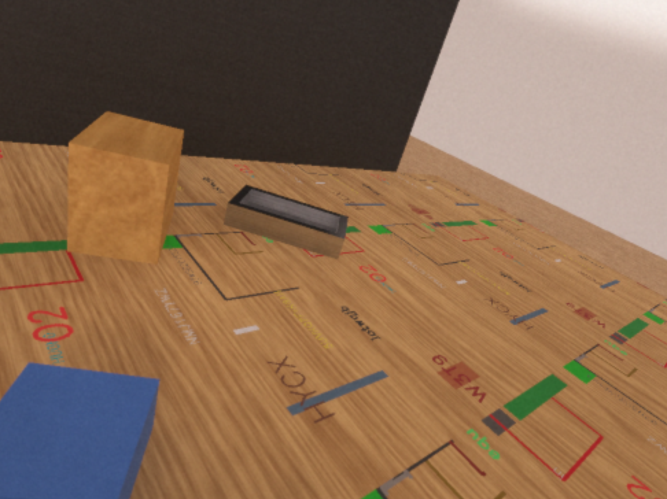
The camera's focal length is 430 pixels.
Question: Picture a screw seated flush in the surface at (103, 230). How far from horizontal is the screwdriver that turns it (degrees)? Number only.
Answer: 0

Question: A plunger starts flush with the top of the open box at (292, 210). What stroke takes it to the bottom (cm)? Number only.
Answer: 1

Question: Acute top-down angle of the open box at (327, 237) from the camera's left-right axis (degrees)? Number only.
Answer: 5

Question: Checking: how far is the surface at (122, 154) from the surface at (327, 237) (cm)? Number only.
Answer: 14

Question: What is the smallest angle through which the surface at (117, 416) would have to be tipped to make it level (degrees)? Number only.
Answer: 0

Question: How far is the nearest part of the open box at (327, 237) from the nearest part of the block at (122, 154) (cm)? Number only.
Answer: 3

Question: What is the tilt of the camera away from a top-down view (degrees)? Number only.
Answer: 65

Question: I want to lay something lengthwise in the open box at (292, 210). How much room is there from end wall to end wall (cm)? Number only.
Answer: 7

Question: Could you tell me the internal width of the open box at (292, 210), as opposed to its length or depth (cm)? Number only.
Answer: 3

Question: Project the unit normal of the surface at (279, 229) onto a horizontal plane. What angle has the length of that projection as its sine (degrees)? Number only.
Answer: 90

